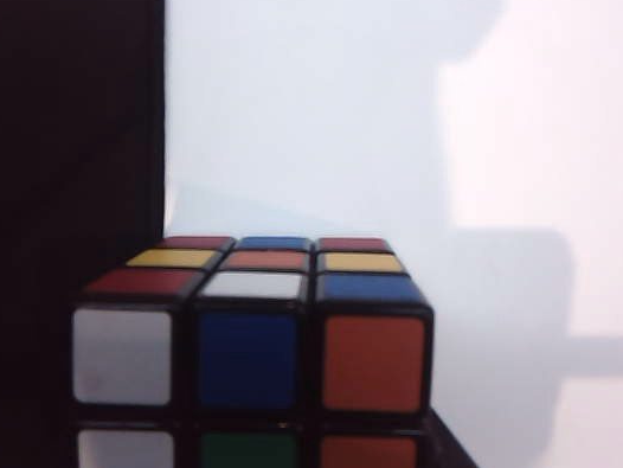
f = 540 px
What distance is the cube at (245,361) from the camera at, in centimeters? Number only.
=> 8.3
Quick check: how far is the cube at (245,361) from pixel (395,420), in centimeters? Number only.
=> 2.5
What's the distance from my viewpoint to pixel (533,311), in centimeters? Number only.
=> 14.5
What's the distance to pixel (563,303) from the camera position, in centimeters? Number only.
=> 14.5
Kindly provide the distance between pixel (563,303) and pixel (602,68). Use centimeters. Number only.
=> 6.1
